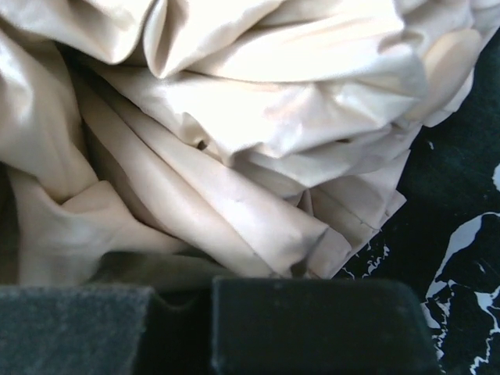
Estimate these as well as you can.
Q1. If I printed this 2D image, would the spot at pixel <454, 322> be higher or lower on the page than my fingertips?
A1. Lower

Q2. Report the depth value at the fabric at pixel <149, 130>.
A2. Approx. 8.0 cm

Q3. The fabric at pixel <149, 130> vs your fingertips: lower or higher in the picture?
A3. Higher

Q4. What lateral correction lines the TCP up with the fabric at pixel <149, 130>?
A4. Left 1.4 cm

